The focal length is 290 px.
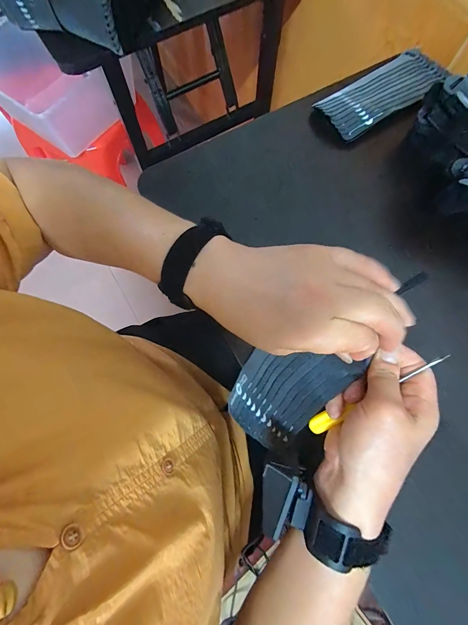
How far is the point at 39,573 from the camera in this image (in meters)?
0.162

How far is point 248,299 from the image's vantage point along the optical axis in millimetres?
206

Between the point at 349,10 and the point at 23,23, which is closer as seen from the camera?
the point at 23,23

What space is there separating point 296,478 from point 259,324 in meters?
0.136

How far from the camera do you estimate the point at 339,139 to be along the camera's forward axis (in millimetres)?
424

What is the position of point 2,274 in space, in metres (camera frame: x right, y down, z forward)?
(-0.183, -0.030, 0.232)

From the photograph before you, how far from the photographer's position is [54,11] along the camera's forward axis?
0.429 metres

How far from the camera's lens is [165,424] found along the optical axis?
0.253 meters

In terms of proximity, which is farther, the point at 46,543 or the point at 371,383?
the point at 371,383

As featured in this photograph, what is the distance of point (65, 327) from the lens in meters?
0.246

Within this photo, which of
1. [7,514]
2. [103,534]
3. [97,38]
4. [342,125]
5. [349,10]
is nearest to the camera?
[7,514]

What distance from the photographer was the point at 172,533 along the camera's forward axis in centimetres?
20.8

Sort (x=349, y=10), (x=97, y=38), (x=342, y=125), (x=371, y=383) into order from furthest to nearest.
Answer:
(x=349, y=10) → (x=97, y=38) → (x=342, y=125) → (x=371, y=383)

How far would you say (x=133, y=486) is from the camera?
22.1 centimetres

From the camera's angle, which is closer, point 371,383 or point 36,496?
point 36,496

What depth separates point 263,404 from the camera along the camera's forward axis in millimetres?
315

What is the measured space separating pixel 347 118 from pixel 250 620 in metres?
0.577

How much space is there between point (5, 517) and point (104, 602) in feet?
0.237

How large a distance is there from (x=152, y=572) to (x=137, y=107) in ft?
3.179

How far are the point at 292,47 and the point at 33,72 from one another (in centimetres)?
64.6

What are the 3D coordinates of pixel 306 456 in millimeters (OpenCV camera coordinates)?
(72, 143, 291)

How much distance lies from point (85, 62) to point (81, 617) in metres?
0.659

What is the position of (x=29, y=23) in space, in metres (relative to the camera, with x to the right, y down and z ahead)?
(-0.318, -0.446, 0.455)
